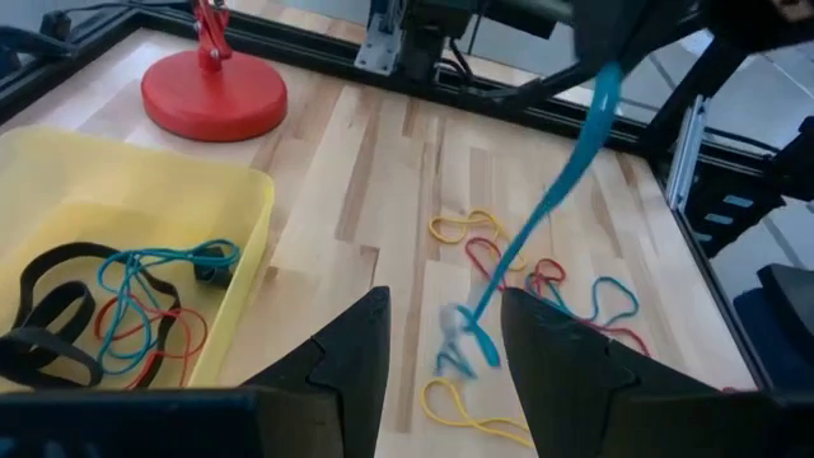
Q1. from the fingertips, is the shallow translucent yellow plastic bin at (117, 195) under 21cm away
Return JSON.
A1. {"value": false}

